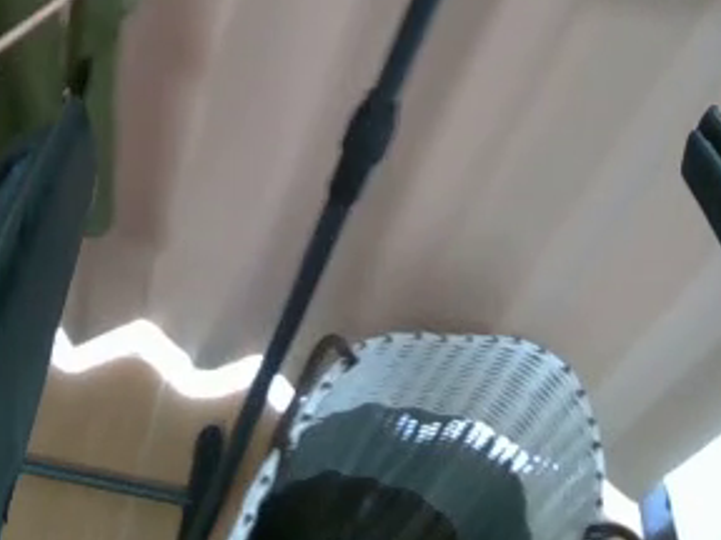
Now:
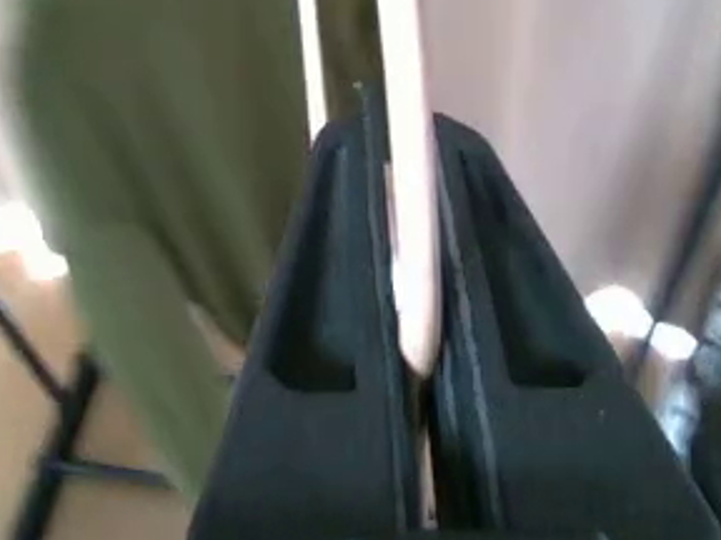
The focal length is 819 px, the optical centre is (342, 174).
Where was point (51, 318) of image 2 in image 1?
out of view
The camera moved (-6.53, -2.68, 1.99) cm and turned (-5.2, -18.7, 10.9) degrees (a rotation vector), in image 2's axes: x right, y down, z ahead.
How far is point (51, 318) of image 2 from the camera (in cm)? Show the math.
Same point in image 1: out of view, so can't triangulate
Depth ≈ 122.7 cm
